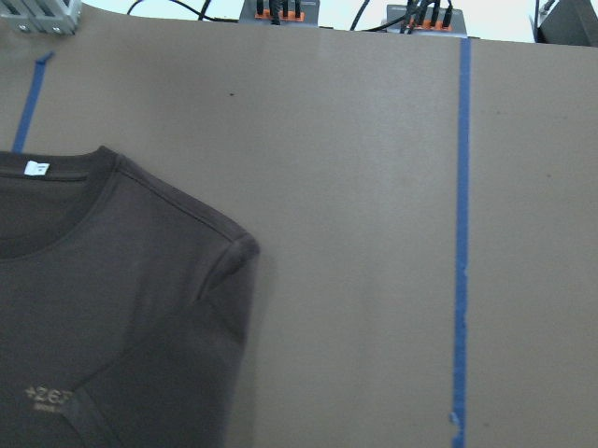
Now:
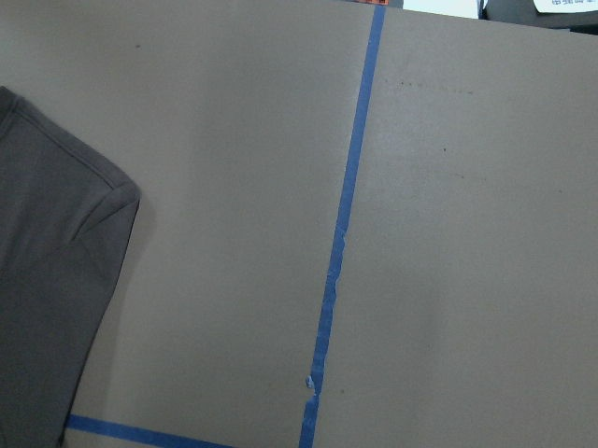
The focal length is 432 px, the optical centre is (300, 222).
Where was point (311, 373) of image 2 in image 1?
[453, 410]
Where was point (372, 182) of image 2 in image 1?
[484, 214]
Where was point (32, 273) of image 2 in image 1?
[161, 333]
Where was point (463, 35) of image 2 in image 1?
[550, 61]
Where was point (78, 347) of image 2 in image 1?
[221, 405]
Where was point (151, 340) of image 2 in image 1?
[292, 391]
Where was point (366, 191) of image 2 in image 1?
[480, 224]
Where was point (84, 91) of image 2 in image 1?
[184, 145]
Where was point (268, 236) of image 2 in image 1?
[391, 277]
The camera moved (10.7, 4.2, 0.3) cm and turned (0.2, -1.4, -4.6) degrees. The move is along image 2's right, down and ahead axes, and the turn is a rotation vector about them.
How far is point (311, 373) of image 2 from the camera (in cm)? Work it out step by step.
In image 1: (453, 410)
Lens distortion: small
With the camera's turn undone = (453, 410) rotated by (-0.2, 1.4, 4.6) degrees = (449, 426)
Parallax in x = 449 − 311 = 138 px
Pixels from centre = 449 − 300 = 149 px
Depth = (focal length × move right − pixels from centre × move ahead) ÷ parallax = (432 × 10.7 − 149 × 0.3) ÷ 138 = (4622.4 − 44.7) ÷ 138 = 4577.7 ÷ 138 = 33.2 cm
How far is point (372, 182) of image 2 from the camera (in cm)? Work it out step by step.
In image 1: (484, 214)
Lens distortion: small
With the camera's turn undone = (484, 214) rotated by (-0.2, 1.4, 4.6) degrees = (497, 231)
Parallax in x = 497 − 372 = 125 px
Pixels from centre = 497 − 300 = 197 px
Depth = (focal length × move right − pixels from centre × move ahead) ÷ parallax = (432 × 10.7 − 197 × 0.3) ÷ 125 = (4622.4 − 59.1) ÷ 125 = 4563.3 ÷ 125 = 36.5 cm
